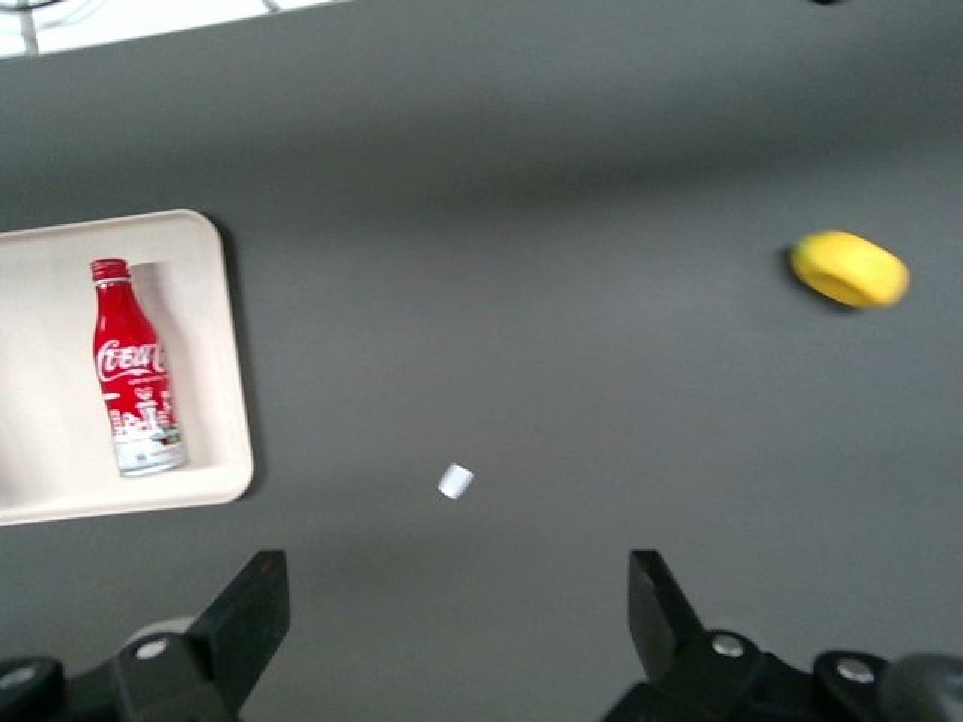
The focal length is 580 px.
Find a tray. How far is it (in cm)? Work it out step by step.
Pixel: (57, 470)
Edge pixels: (99, 221), (128, 511)
Apparent size = √((128 - 99)² + (511 - 221)²) = 291 px
Real size ≈ 27.1 cm
Distance = focal length · real size / apparent size = 580 · 27.1 / 291 = 54.0 cm
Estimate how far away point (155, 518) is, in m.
0.542
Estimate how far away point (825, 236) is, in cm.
46.4
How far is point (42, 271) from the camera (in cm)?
53.2
